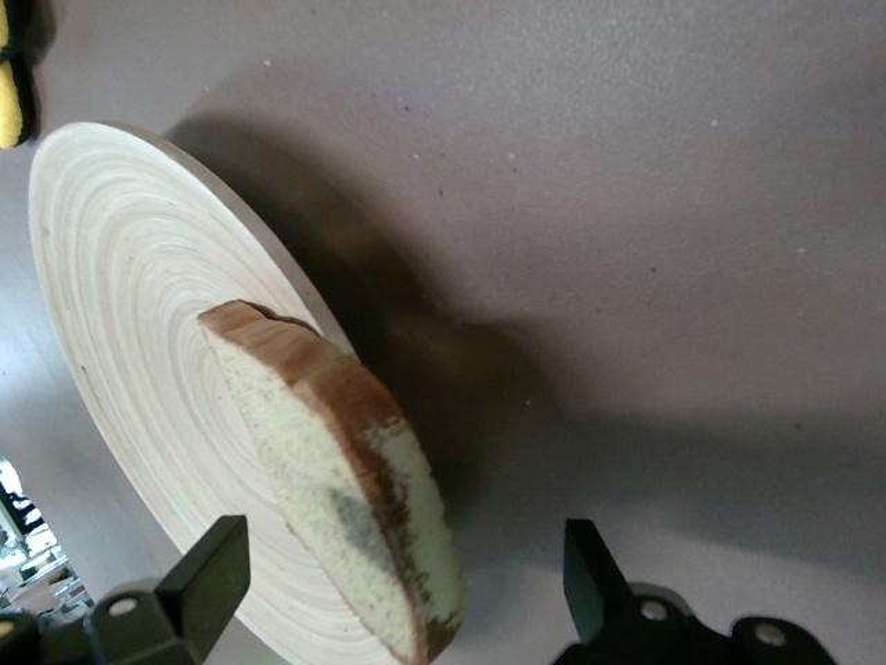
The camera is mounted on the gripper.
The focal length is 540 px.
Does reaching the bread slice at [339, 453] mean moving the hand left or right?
left

